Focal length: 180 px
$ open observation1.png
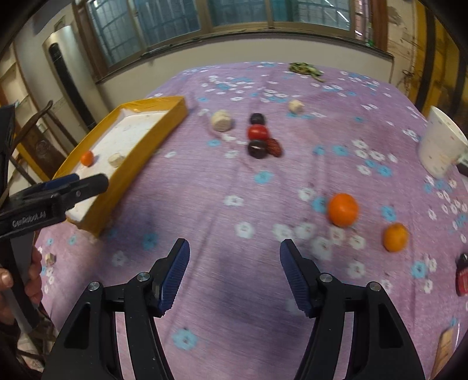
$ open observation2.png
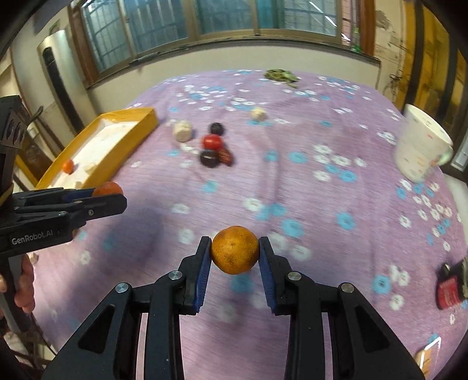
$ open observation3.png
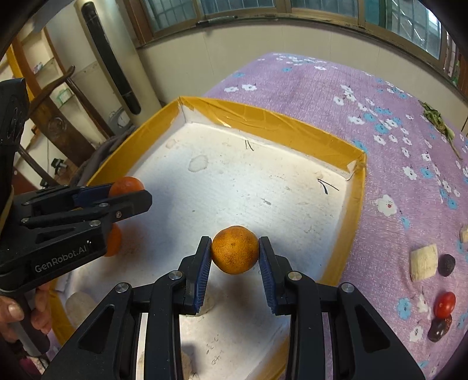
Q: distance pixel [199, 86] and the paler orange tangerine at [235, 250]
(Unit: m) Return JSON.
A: {"estimate_m": 1.611}
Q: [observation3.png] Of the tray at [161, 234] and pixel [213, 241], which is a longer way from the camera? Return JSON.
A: {"estimate": "tray at [161, 234]"}
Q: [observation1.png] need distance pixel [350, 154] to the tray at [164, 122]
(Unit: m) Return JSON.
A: {"estimate_m": 0.309}
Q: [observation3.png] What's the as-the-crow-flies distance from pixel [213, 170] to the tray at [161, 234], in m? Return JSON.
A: {"estimate_m": 0.082}
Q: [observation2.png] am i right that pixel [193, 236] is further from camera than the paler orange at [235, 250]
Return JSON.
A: {"estimate": true}
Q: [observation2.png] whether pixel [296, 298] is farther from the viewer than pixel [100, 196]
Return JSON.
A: {"estimate": false}
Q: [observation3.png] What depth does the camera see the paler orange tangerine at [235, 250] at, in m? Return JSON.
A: {"estimate_m": 0.100}
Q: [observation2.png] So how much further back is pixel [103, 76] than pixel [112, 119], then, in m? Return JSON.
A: {"estimate_m": 0.850}
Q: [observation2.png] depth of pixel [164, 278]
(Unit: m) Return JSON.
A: {"estimate_m": 0.072}
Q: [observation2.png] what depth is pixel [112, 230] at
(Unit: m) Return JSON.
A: {"estimate_m": 0.198}
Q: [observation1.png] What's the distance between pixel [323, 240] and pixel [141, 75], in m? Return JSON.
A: {"estimate_m": 1.810}
